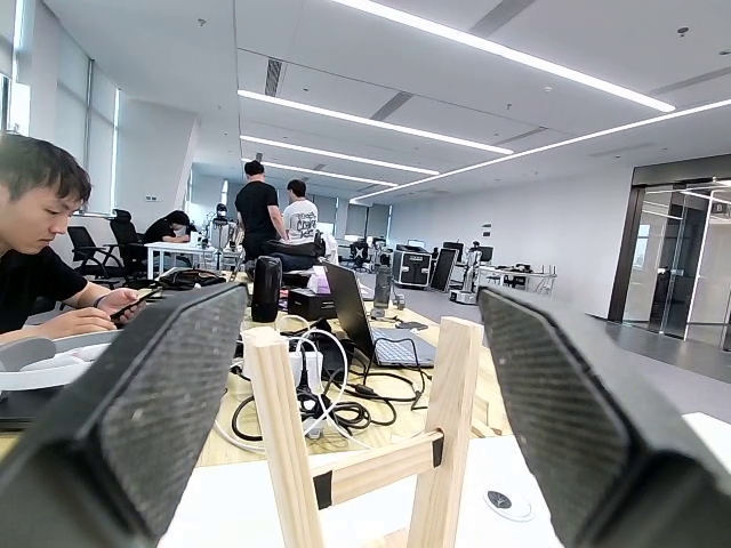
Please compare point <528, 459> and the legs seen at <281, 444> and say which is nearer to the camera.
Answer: point <528, 459>
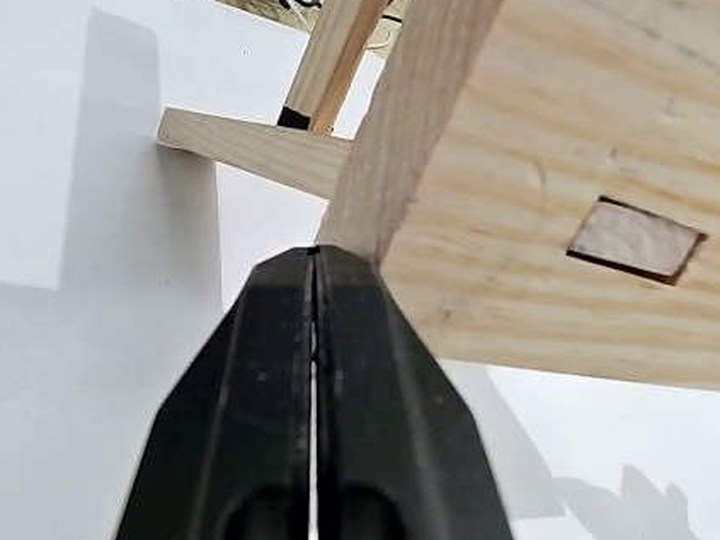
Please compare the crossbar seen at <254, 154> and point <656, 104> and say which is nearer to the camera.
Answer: point <656, 104>
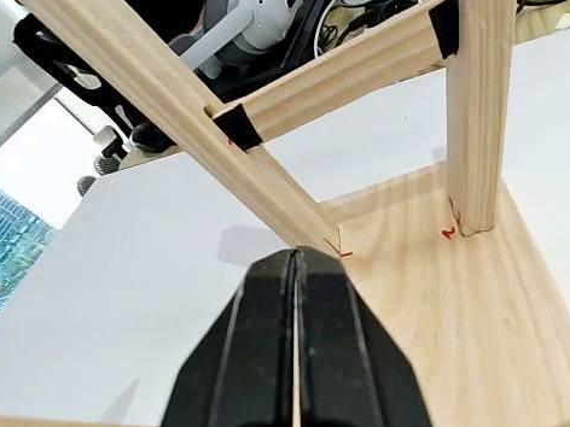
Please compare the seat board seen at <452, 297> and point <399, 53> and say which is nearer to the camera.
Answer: point <399, 53>
